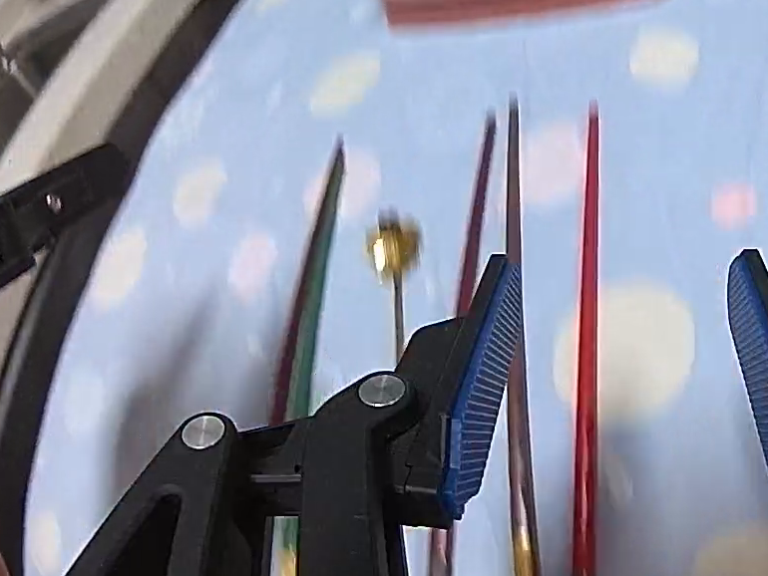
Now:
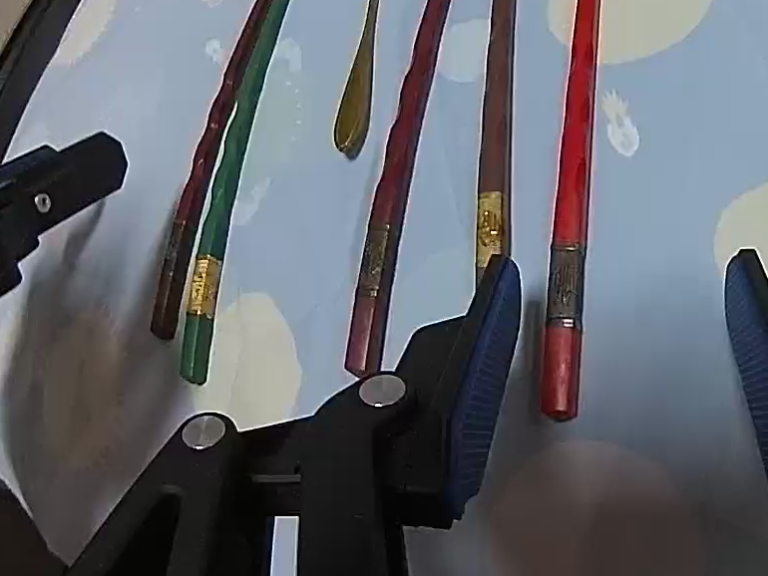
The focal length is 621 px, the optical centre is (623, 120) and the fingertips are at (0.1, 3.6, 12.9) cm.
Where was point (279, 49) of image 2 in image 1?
[319, 366]
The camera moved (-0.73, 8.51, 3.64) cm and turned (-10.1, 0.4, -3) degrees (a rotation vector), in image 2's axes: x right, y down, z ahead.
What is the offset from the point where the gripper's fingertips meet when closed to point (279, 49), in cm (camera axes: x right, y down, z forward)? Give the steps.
In image 1: (319, 366)
Lens distortion: too large to triangulate
Depth by eye: about 20.6 cm
Right of the camera: about -12.9 cm
Down from the camera: about -2.7 cm
Offset = (right, down, depth) - fingertips = (-12.9, -2.7, 20.6) - (0.1, 3.6, 12.9) = (-13.0, -6.3, 7.7) cm
Is that point where the fingertips would close? no
